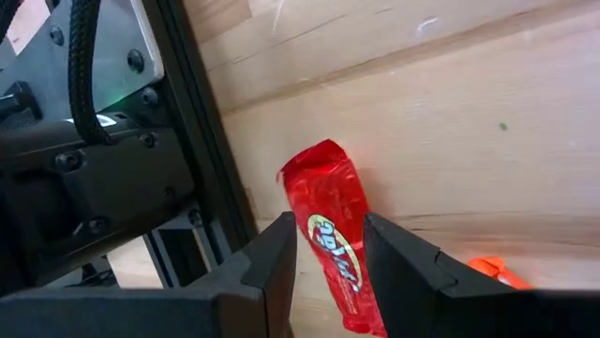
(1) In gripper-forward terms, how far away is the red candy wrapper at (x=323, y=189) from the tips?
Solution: approximately 0.9cm
